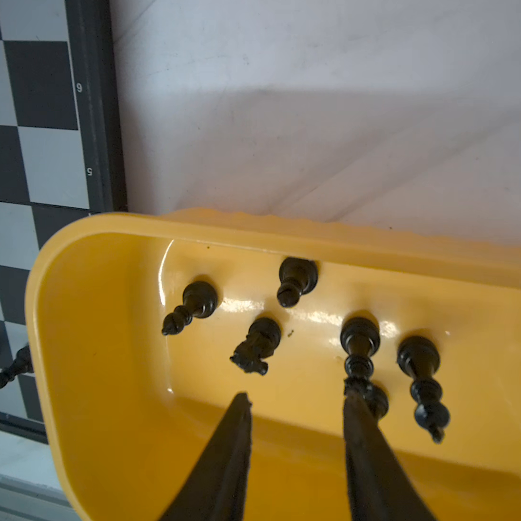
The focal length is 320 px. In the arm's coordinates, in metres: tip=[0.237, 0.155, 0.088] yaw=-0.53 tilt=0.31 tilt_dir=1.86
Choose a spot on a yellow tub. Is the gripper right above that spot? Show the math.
Yellow tub: pixel (97, 354)
Where the gripper would land: (322, 295)
Gap right in the picture ≈ -0.105 m
Gap up in the picture ≈ -0.023 m
Picture right, in the arm's axes = (cos(yaw), sin(yaw)) = (cos(-0.53), sin(-0.53)) = (0.863, -0.506)
Picture up, in the arm's axes = (-sin(yaw), cos(yaw)) = (0.506, 0.863)
Move = gap right × picture right + gap up × picture up = -0.105 × (0.863, -0.506) + (-0.023) × (0.506, 0.863) = (-0.102, 0.033) m
Target = tip + move = (0.237, 0.155) + (-0.102, 0.033) = (0.135, 0.188) m
Length of the move = √((-0.102)² + 0.033²) = 0.107 m
Lined up (within 0.02 m)? 0.107 ≥ 0.02, so no
